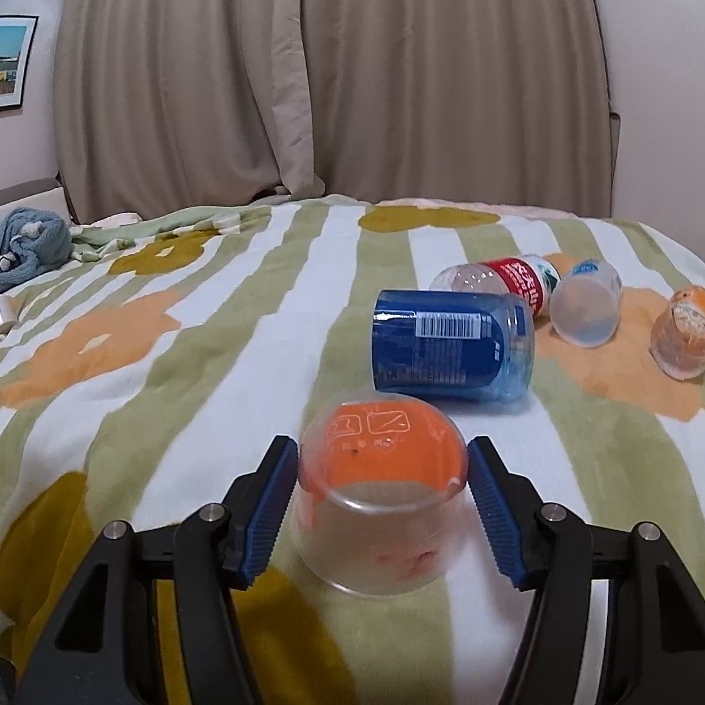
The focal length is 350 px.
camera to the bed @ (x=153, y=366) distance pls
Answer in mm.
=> It's roughly 230 mm from the lens.
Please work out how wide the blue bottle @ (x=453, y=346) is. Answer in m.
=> I'd estimate 0.058 m.
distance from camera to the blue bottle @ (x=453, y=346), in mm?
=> 171 mm.
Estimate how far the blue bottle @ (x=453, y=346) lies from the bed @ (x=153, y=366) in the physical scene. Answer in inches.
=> About 8.7 in, straight-line.
